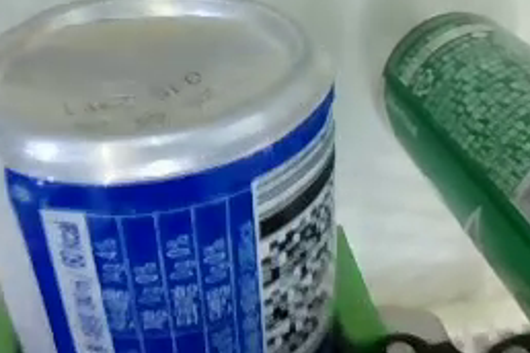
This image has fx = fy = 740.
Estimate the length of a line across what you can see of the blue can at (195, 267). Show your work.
Real size ≈ 4.9 cm
Endpoints: (2, 278), (336, 260)
Size in pixels = sqrt((336 - 2)^2 + (278 - 260)^2) = 334 px
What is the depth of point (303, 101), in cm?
9.5
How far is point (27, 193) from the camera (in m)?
0.090
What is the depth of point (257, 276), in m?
0.096
